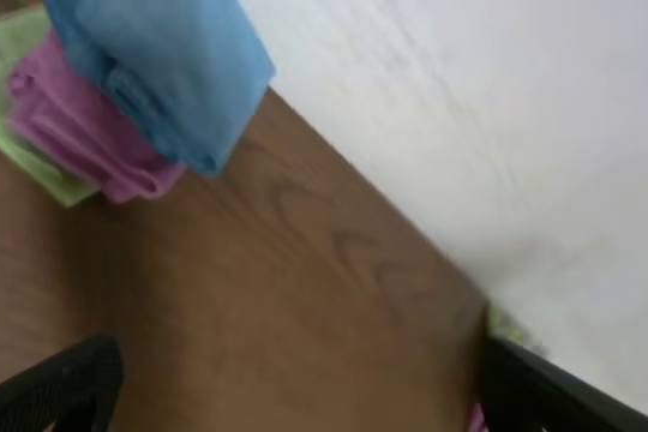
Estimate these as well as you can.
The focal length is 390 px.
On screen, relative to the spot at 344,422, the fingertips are higher.
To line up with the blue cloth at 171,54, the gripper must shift left.
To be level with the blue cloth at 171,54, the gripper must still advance 193 millimeters.
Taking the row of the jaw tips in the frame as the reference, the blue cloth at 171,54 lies above it.
